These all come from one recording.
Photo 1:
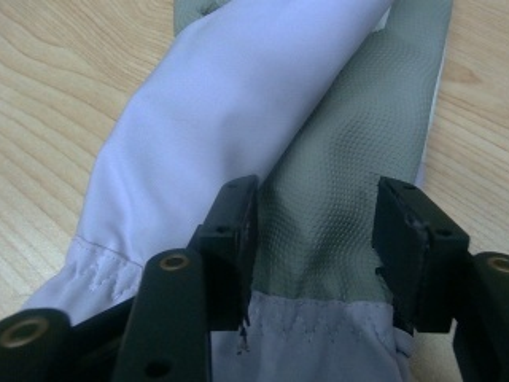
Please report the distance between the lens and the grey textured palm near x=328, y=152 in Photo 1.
4.3 inches

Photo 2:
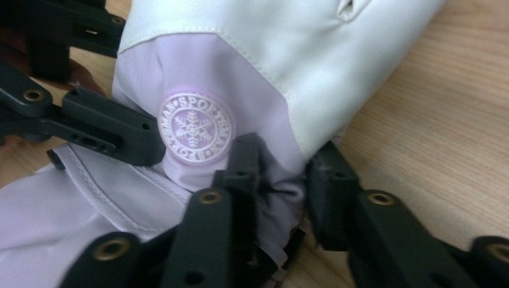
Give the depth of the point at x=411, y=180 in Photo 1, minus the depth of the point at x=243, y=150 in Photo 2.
0.9 inches

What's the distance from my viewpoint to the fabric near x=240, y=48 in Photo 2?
3.7 inches

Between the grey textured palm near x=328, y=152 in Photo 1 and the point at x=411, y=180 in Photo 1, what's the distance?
1.1 inches

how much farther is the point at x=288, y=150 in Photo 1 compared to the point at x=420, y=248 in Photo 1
1.7 inches

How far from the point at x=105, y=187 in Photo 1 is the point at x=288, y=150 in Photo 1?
2.2 inches

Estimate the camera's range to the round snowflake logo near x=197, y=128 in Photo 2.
3.6 inches

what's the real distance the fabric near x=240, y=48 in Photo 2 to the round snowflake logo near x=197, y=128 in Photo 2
1.3 inches

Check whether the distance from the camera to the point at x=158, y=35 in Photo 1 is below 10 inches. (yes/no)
yes

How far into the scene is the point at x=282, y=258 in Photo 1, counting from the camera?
4.0 inches

